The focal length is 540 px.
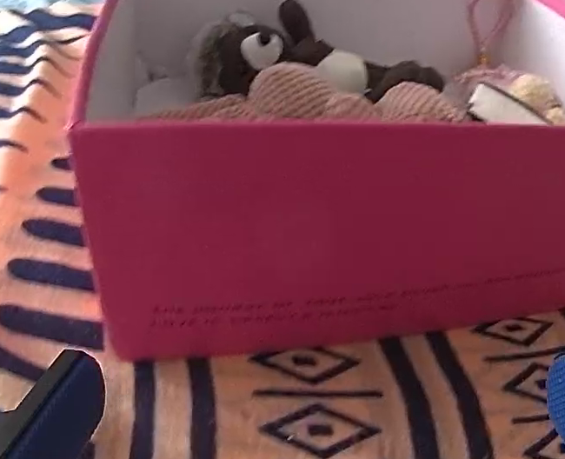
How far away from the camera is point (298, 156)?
15.1 cm

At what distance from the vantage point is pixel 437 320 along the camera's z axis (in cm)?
22.1

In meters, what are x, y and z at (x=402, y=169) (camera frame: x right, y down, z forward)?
(0.036, -0.018, 0.160)

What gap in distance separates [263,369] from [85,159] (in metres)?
0.110

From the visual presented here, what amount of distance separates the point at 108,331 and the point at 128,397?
0.085 feet

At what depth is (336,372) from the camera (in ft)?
0.682

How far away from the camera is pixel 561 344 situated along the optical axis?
0.730 feet

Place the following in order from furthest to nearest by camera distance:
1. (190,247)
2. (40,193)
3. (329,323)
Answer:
(40,193) → (329,323) → (190,247)

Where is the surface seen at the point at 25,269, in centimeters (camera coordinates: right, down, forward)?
(-12.1, 2.0, 23.2)

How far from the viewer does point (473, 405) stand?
19.8cm

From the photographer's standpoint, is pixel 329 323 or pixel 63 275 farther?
pixel 63 275

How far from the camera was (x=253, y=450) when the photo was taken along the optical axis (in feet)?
0.589

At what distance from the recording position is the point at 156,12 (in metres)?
0.337

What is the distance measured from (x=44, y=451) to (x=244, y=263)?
103mm

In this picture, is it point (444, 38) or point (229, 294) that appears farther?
point (444, 38)

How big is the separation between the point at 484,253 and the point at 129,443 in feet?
0.491

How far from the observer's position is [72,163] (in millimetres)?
141

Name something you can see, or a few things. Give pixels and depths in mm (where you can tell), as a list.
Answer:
- brown stuffed animal [299,54]
- pink knitted cloth [308,102]: 248 mm
